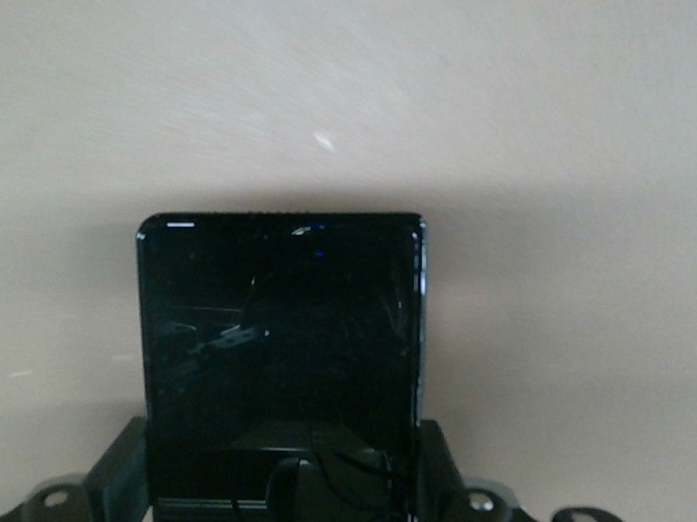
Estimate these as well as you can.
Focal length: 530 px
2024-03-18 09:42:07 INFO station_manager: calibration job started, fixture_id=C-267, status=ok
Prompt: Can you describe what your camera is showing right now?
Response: A glossy black rectangular object that looks like a phone sits between black gripper parts, in front of a plain pale surface.

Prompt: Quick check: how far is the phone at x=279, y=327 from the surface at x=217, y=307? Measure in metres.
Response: 0.016

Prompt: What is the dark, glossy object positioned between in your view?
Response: Two black gripper fingers

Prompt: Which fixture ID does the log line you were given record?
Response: C-267

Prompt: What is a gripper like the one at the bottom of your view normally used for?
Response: Grasping and holding objects

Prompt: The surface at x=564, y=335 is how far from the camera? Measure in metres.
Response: 0.172

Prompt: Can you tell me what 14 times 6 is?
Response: 84

